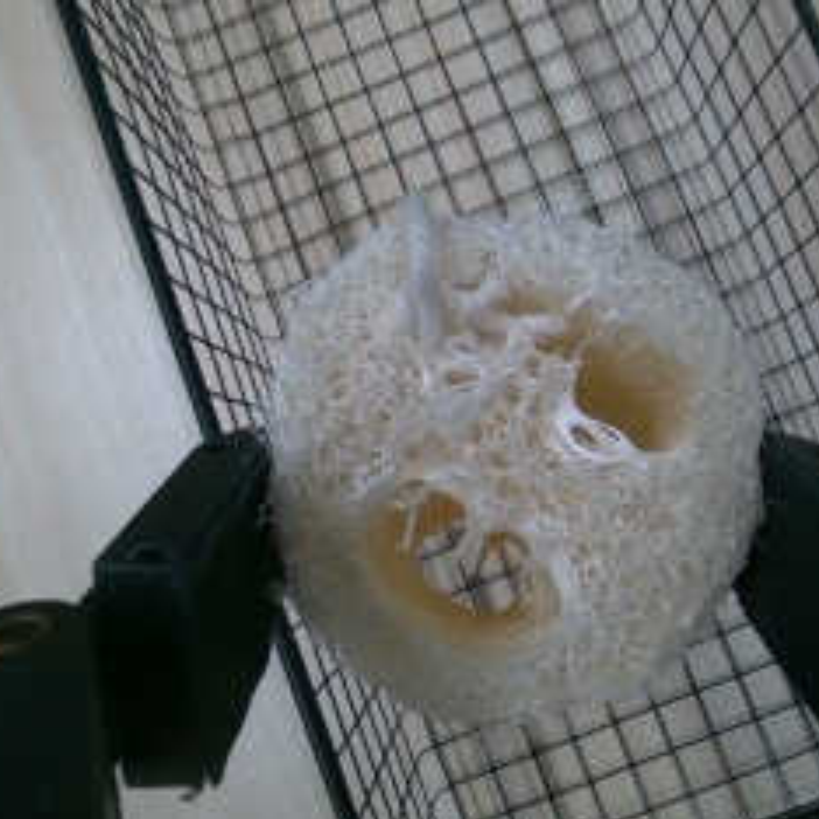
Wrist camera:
- Estimate the camera's range to the basket. (Unit: m) Round it.
- 0.23 meters.
- Estimate the camera's range to the loofah. (Unit: m) Round it.
- 0.08 meters.
- Determine the physical width of the loofah. (Unit: m) Round it.
- 0.06 meters.
